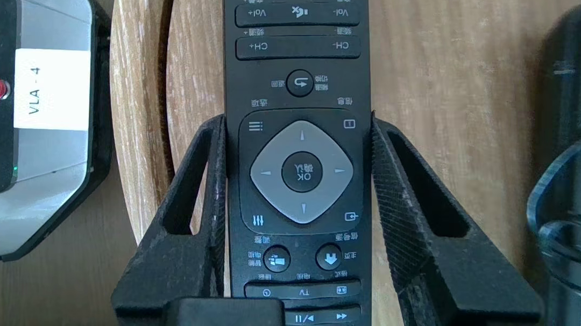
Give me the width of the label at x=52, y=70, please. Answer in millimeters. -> Around 96 mm
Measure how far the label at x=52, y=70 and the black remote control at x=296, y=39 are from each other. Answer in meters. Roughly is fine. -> Around 0.44 m
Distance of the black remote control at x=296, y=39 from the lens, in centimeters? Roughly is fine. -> Around 12 cm
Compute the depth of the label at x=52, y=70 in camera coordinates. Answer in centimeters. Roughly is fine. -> Around 45 cm
